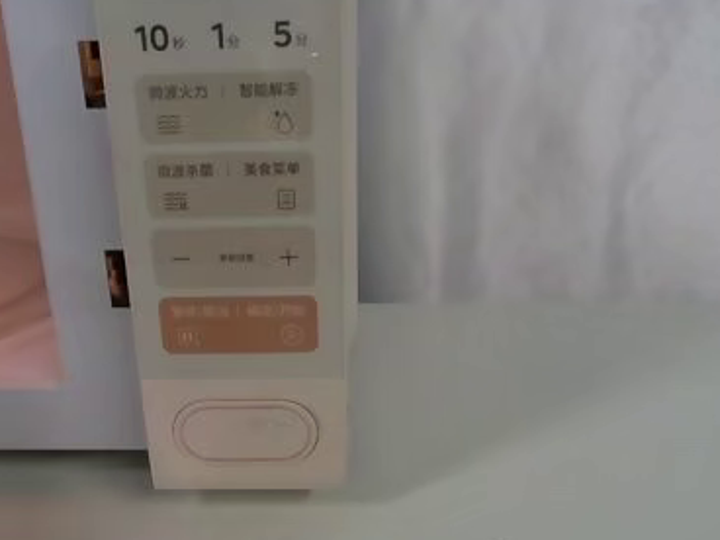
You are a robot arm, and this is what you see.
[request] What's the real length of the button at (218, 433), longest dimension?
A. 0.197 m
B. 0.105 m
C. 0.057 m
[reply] C
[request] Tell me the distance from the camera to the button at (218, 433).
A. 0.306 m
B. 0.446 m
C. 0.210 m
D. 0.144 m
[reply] A
